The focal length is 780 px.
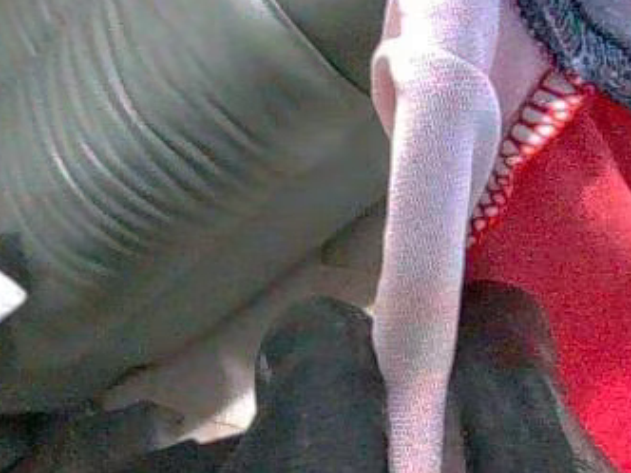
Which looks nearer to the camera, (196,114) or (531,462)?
(531,462)

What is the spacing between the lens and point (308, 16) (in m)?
0.609

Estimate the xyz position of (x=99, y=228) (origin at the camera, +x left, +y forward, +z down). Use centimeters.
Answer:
(18.9, 68.7, -0.6)

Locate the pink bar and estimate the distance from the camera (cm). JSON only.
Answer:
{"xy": [430, 219], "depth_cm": 7.2}

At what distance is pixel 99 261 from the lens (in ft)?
2.329

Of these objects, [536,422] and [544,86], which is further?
[544,86]

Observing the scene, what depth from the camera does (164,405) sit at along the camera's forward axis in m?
1.069

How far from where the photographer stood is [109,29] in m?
0.687

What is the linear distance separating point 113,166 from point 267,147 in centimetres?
13.0

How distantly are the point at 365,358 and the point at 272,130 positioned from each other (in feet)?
1.963

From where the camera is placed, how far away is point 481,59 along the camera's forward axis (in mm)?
75

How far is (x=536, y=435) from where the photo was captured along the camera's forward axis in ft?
0.208

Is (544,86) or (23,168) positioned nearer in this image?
(544,86)

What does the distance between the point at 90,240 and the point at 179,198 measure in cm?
9.0

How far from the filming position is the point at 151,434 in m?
1.066

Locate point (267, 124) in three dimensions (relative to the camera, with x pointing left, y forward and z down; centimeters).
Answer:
(4.0, 65.4, -9.3)

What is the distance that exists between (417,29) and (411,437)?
38 mm

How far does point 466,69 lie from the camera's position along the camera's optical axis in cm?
7.3
